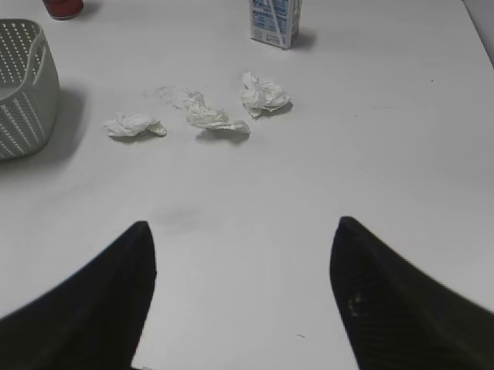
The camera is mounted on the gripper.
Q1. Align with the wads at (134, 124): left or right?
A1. left

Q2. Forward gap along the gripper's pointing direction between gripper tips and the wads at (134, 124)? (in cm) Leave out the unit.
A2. 33.3

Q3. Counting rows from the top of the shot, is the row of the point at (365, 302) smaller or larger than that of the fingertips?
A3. larger

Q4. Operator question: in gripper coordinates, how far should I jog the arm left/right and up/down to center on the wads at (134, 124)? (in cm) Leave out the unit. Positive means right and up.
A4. [-12.4, -6.2]

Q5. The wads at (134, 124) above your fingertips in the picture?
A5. yes

